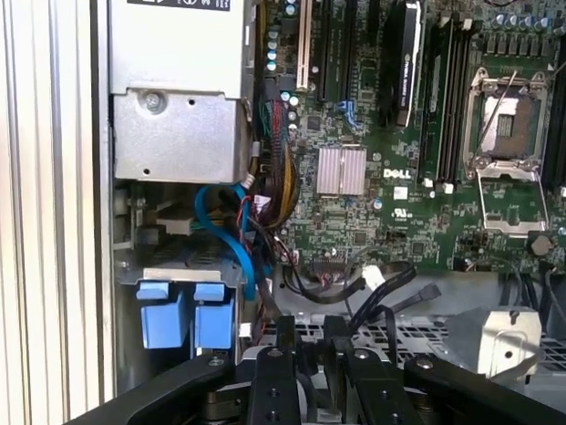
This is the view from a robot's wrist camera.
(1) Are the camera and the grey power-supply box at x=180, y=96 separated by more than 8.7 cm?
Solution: Yes.
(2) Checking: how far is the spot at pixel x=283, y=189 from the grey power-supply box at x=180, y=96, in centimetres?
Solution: Best guess: 10.1 cm.
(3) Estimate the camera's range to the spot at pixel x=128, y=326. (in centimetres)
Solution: Estimated at 22.2 cm.
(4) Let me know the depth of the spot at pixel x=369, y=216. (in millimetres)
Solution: That's 343 mm.
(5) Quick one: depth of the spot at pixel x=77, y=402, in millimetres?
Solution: I'd say 197 mm.
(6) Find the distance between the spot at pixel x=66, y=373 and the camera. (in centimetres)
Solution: The spot at pixel x=66, y=373 sits about 19.3 cm away.
